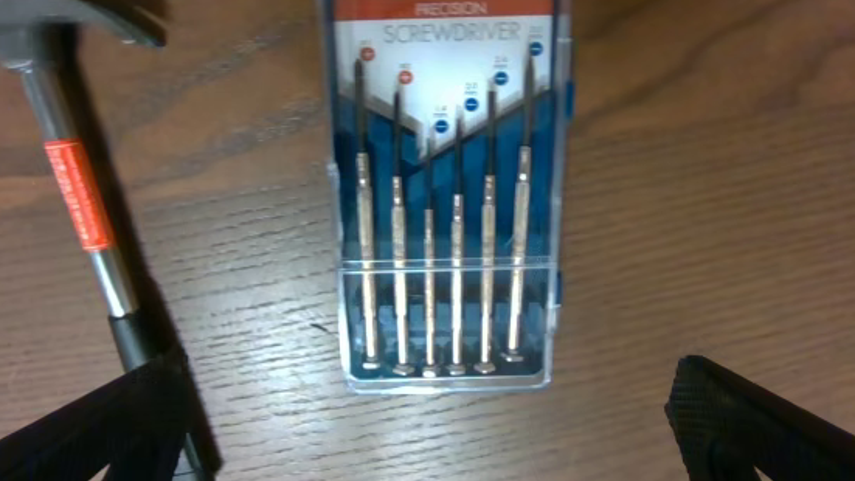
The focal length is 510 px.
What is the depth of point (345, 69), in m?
0.152
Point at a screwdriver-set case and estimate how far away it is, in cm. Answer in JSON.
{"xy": [449, 45], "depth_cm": 15.1}
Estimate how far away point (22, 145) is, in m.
0.161
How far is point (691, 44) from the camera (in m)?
0.156
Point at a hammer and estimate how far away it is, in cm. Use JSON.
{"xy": [3, 27], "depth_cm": 13.7}
